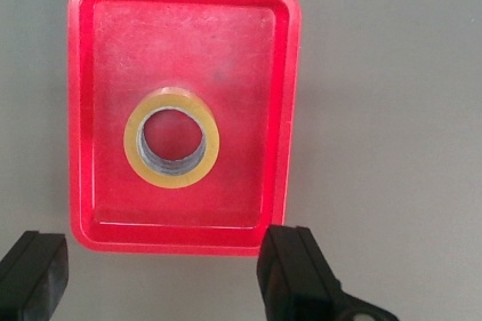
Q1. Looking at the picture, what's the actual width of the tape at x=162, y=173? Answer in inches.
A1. 4.2 inches

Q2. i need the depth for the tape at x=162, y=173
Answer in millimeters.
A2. 517 millimeters

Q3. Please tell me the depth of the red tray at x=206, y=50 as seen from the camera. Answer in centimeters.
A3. 53.6 centimeters

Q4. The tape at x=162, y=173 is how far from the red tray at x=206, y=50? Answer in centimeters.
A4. 15.5 centimeters

